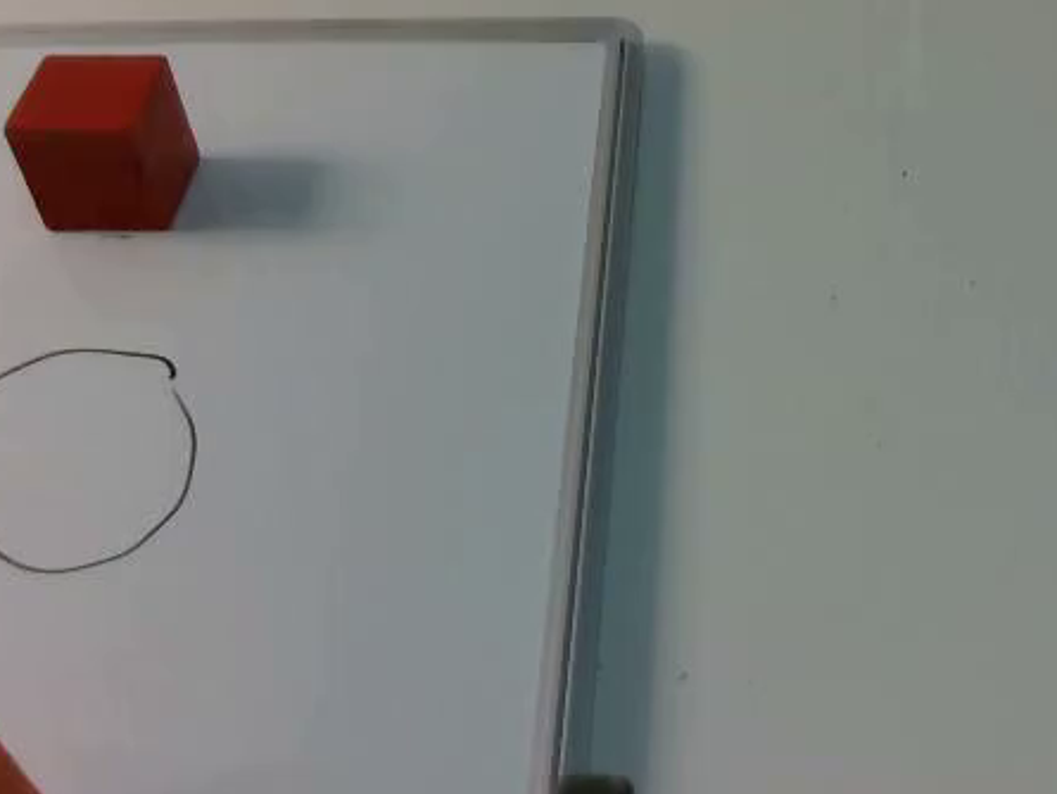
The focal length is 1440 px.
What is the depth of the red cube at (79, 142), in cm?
55.3
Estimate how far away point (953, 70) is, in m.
0.64
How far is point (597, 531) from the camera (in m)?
0.48
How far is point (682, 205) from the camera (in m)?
0.59
